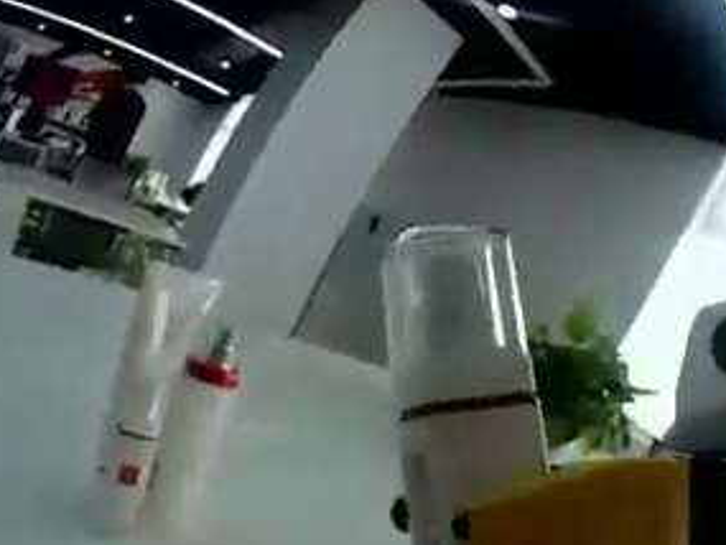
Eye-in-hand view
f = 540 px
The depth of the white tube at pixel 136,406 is 33.7 cm.
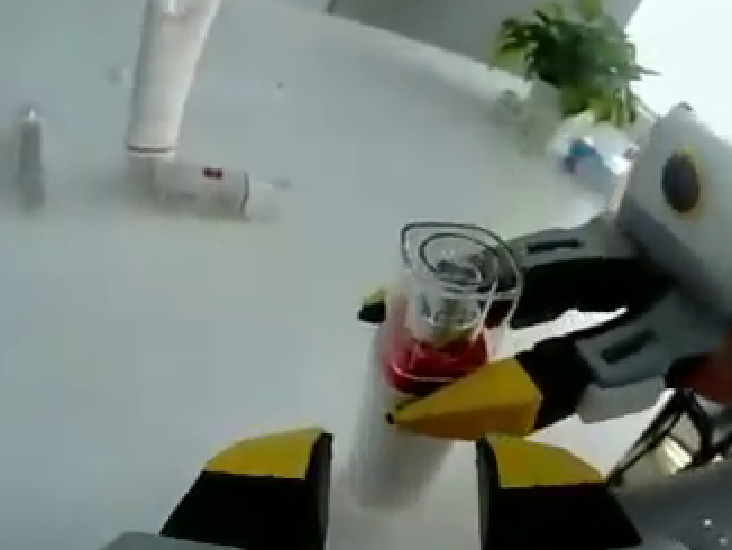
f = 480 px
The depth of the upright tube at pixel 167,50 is 29.4 cm.
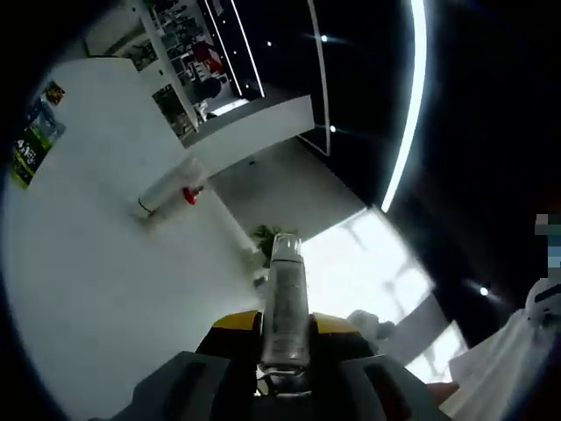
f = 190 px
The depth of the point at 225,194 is 323.6 cm.
